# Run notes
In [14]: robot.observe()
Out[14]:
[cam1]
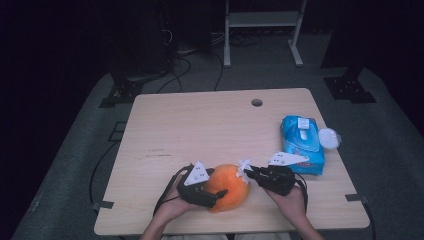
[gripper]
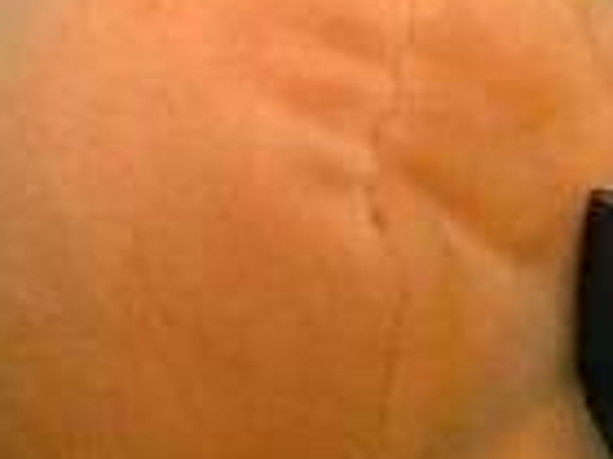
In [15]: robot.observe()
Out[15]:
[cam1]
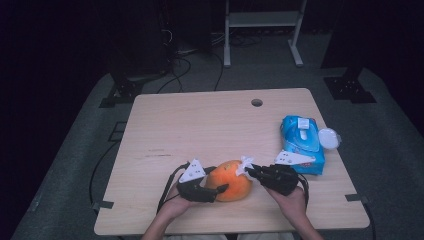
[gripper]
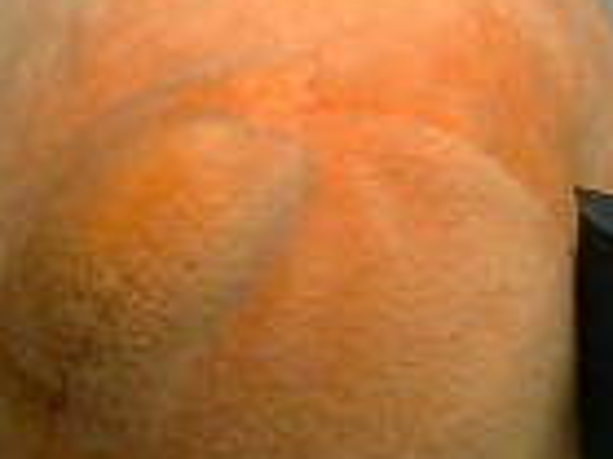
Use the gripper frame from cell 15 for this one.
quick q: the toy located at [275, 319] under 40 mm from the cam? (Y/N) N
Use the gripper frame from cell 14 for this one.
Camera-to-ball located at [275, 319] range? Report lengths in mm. approx. 85 mm
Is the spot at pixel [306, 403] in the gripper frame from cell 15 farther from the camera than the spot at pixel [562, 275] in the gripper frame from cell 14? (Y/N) N
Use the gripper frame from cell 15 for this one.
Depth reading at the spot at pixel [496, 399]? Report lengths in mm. approx. 76 mm
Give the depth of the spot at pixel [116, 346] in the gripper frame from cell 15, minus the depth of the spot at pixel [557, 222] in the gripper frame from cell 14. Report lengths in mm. -28 mm
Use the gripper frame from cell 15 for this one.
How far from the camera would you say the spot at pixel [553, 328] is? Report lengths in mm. approx. 82 mm
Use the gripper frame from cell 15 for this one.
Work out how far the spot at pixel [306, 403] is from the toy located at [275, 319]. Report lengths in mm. approx. 6 mm
